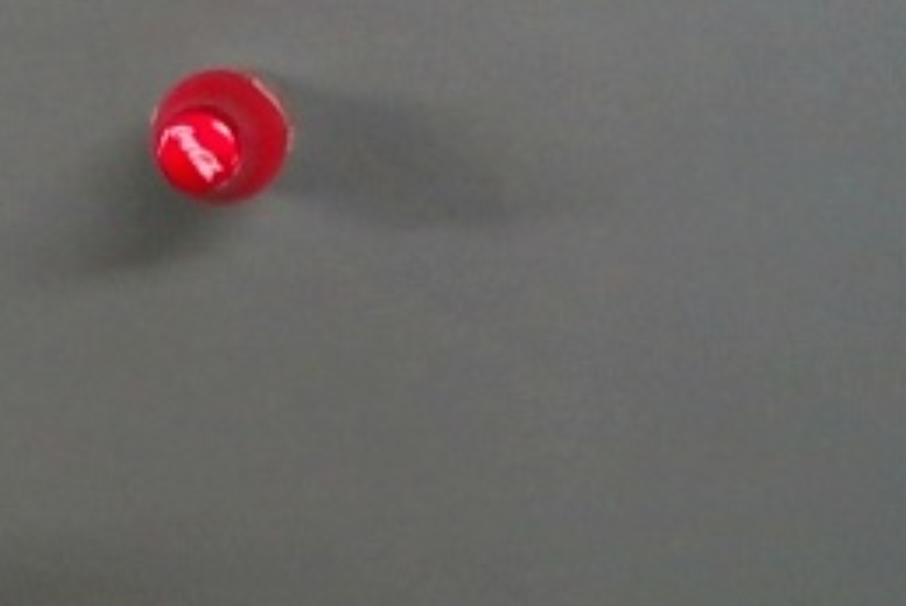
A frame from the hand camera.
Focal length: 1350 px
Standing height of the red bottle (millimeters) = 158
